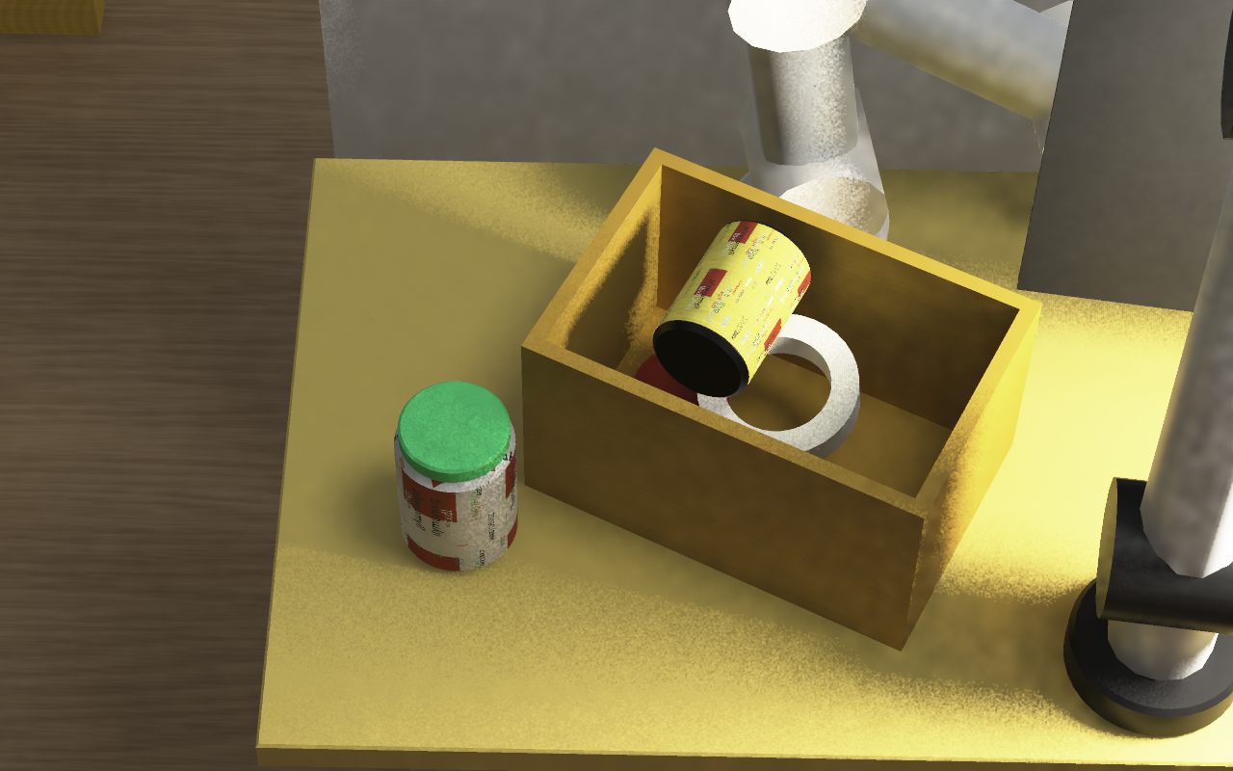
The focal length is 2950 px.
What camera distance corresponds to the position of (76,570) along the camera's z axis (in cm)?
307.6

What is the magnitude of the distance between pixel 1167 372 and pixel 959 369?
0.19 m

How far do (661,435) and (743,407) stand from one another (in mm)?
190

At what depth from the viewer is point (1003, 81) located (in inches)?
83.48

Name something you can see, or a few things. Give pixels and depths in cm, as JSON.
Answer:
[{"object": "jar", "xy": [457, 476], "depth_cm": 199.9}]

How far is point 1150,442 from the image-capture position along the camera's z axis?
2169mm

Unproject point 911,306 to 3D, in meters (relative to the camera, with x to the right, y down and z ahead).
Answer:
(0.209, -0.056, 2.083)

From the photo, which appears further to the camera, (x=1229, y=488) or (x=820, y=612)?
(x=820, y=612)

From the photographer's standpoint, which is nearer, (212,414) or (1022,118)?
(1022,118)

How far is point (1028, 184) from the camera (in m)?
2.31

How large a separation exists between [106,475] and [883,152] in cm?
100.8

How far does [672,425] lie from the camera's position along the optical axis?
1.99 metres

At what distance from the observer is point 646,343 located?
221.4 cm

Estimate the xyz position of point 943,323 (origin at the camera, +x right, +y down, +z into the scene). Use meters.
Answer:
(0.231, -0.044, 2.079)

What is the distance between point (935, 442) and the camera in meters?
2.16

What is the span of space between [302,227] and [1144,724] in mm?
1570

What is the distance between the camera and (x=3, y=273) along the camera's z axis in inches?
130.06
